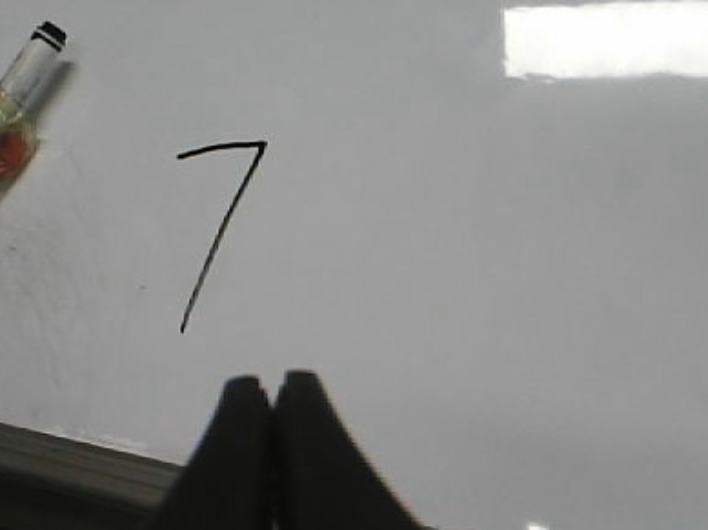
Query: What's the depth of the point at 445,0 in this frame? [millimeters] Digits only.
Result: 382
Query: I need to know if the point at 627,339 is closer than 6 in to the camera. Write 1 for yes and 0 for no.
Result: 0
